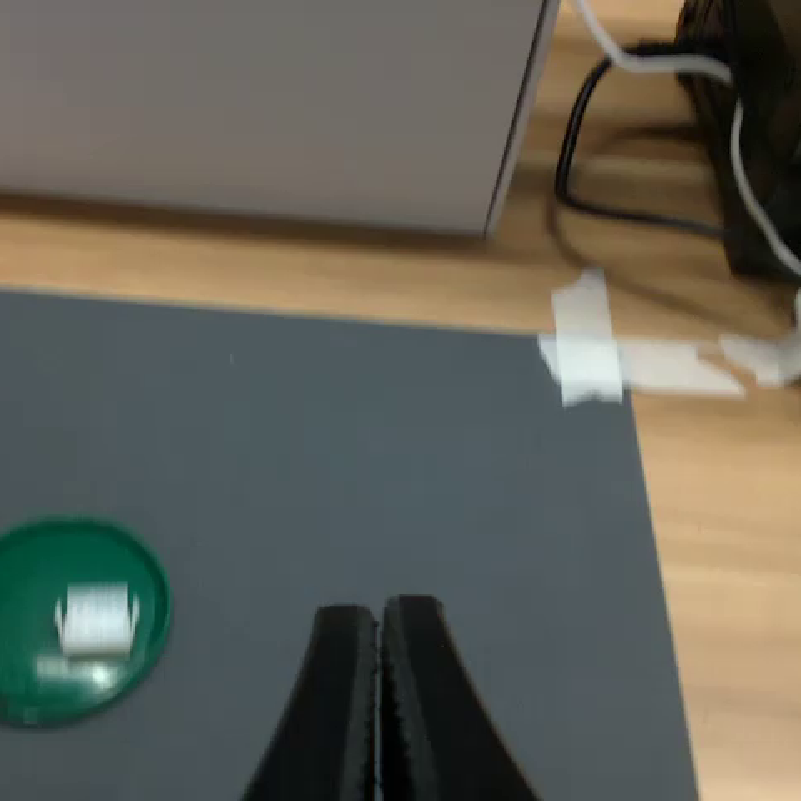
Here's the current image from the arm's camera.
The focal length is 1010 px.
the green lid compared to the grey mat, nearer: the green lid
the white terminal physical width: 3 cm
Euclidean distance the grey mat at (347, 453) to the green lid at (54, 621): 15 cm
